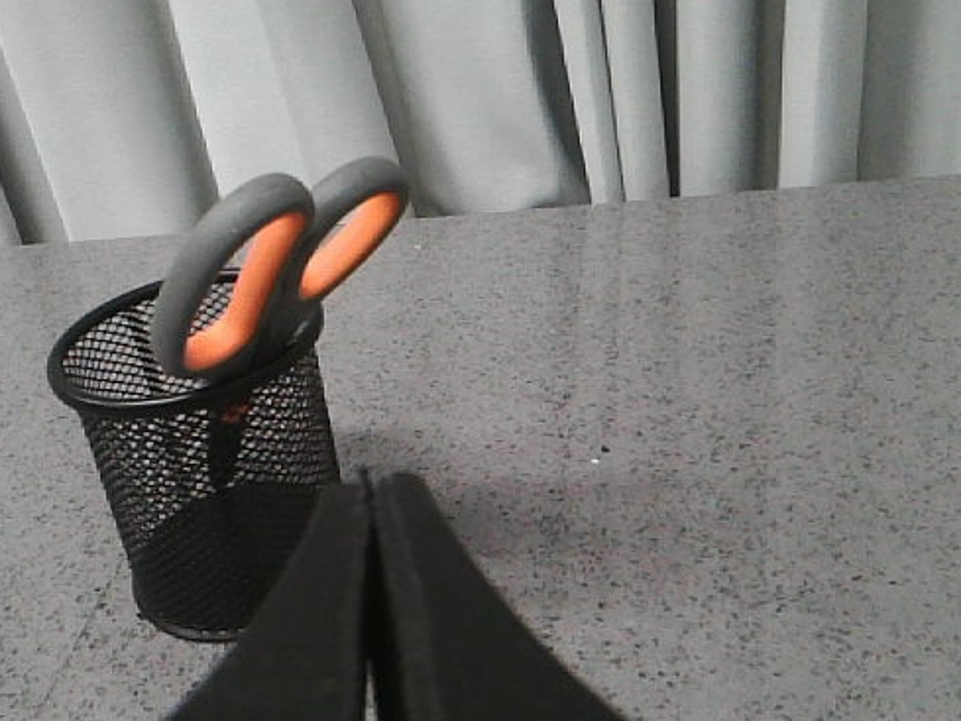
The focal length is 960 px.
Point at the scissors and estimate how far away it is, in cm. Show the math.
Location: (291, 268)
Edges: (167, 371), (349, 163)
Size in the image = √((349 - 167)² + (371 - 163)²) = 276 px
True size ≈ 7.1 cm
Depth = focal length × true size / size in the image = 960 × 7.1 / 276 = 24.7 cm
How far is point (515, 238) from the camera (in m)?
0.567
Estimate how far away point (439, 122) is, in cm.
64.4
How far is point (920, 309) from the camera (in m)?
0.435
